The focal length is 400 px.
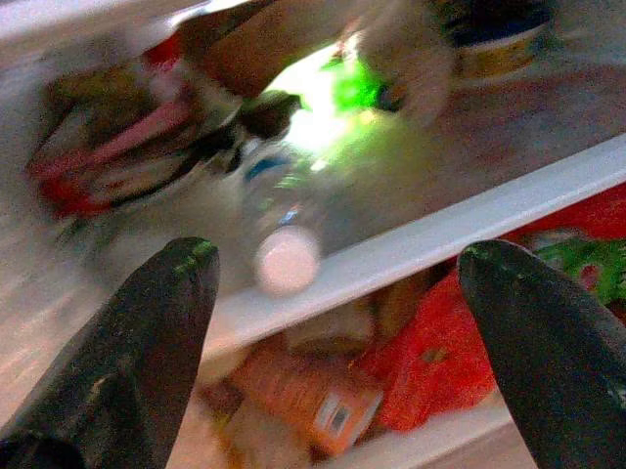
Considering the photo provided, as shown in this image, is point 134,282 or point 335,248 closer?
point 134,282

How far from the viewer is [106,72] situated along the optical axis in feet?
1.262

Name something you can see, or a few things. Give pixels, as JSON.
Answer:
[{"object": "clear plastic bottle", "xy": [284, 220]}]

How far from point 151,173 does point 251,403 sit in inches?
8.68

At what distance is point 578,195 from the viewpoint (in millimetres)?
225

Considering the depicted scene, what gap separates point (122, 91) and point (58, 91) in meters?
0.069

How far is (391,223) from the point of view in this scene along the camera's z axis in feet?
0.805

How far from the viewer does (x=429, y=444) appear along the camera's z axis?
1.071ft

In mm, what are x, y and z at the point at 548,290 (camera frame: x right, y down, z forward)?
(41, 10, 71)

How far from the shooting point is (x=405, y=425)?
0.327m

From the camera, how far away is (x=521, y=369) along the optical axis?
7.7 cm

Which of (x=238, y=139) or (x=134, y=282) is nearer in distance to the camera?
(x=134, y=282)

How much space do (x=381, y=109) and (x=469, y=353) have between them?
0.233m

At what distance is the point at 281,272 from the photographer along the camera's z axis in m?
0.191

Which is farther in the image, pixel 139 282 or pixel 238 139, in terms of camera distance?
pixel 238 139

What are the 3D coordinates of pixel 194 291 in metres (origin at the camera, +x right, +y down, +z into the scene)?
(-0.026, 0.012, 0.083)

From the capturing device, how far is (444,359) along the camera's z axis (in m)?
0.307

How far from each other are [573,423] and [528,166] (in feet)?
0.749
